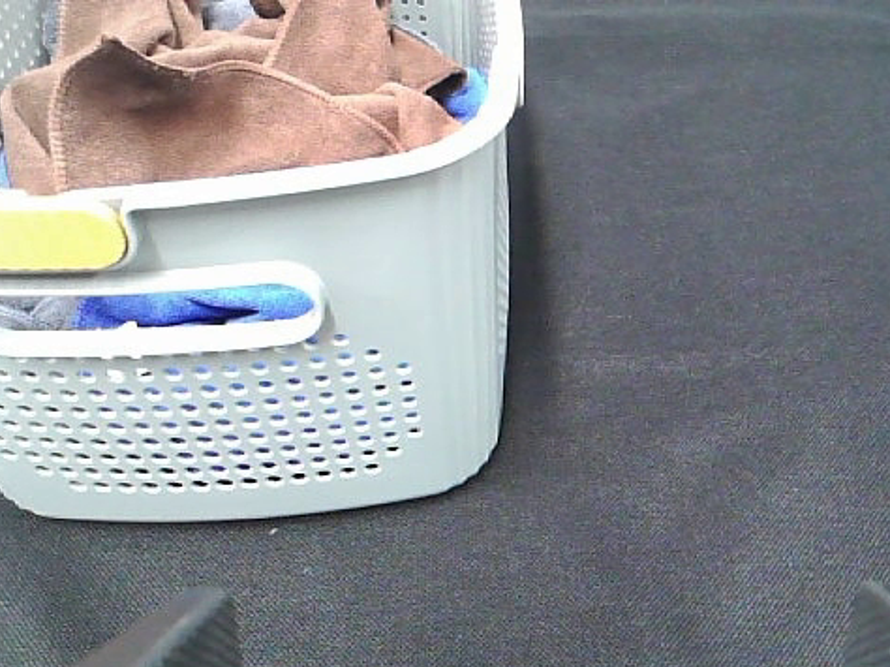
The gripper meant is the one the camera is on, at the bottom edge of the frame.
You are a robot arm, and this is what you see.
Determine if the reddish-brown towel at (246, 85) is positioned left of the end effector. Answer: yes
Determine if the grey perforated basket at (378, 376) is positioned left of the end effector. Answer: yes
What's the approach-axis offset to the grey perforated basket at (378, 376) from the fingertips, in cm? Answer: 23.5
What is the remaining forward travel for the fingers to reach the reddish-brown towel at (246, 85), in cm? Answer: 37.9
